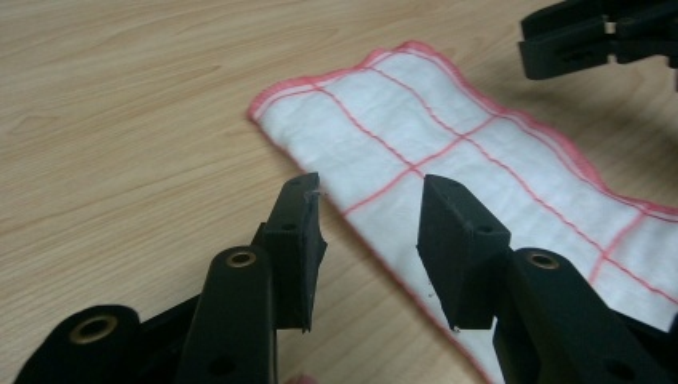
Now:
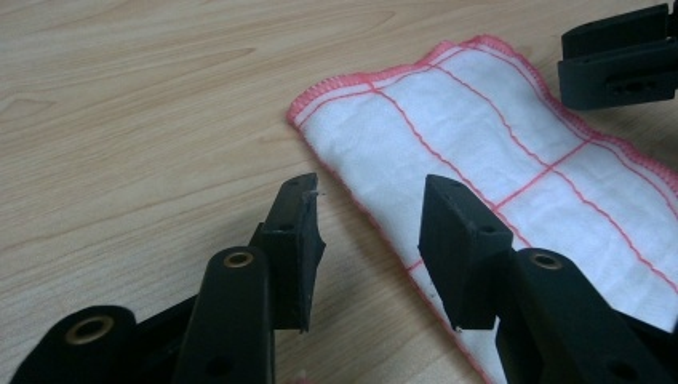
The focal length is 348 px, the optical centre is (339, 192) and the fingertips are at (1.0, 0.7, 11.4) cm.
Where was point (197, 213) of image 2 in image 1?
[177, 190]
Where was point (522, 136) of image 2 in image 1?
[440, 115]
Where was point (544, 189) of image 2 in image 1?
[456, 152]
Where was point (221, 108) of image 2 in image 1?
[194, 112]
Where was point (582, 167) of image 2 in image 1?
[490, 135]
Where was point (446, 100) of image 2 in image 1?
[377, 91]
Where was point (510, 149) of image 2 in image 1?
[428, 124]
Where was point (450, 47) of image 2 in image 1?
[382, 52]
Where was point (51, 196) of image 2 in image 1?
[61, 184]
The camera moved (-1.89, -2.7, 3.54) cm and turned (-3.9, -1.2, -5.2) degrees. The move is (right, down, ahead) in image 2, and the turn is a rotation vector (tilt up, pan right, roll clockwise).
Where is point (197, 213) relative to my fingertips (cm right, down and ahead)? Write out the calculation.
Same point in image 1: (177, 190)
Lens distortion: small
With the camera's turn undone = (177, 190) rotated by (3.9, 1.2, 5.2) degrees = (187, 152)
Shift in y = 152 − 213 = -61 px
Pixels from centre = 152 − 192 = -40 px
Depth = (focal length × move down − pixels from centre × move ahead) ÷ shift = (348 × (-2.7) − (-40) × 3.54) ÷ (-61) = (-939.6 − (-141.6)) ÷ (-61) = -798 ÷ (-61) = 13.1 cm
Right of the camera = (x − centre x) × depth ÷ focal length = (197 − 339) × 13.1 ÷ 348 = -5.3 cm
Down from the camera = (y − centre y) × depth ÷ focal length = (213 − 192) × 13.1 ÷ 348 = 0.8 cm
Offset = (right, down, depth) − fingertips = (-5.3, 0.8, 13.1) − (1.0, 0.7, 11.4) = (-6.3, 0.1, 1.7) cm
Would closing now pinch that exact spot? no
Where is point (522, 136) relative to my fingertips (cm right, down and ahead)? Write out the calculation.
Same point in image 1: (440, 115)
Lens distortion: small
With the camera's turn undone = (440, 115) rotated by (3.9, 1.2, 5.2) degrees = (458, 99)
Shift in x = 458 − 522 = -64 px
Pixels from centre = 458 − 339 = 119 px
Depth = (focal length × move right − pixels from centre × move ahead) ÷ shift = (348 × (-1.89) − 119 × 3.54) ÷ (-64) = (-657.72 − 421.26) ÷ (-64) = -1078.98 ÷ (-64) = 16.9 cm
Right of the camera = (x − centre x) × depth ÷ focal length = (522 − 339) × 16.9 ÷ 348 = 8.9 cm
Down from the camera = (y − centre y) × depth ÷ focal length = (136 − 192) × 16.9 ÷ 348 = -2.7 cm
Offset = (right, down, depth) − fingertips = (8.9, -2.7, 16.9) − (1.0, 0.7, 11.4) = (7.9, -3.4, 5.5) cm
Would closing now pinch that exact spot? no
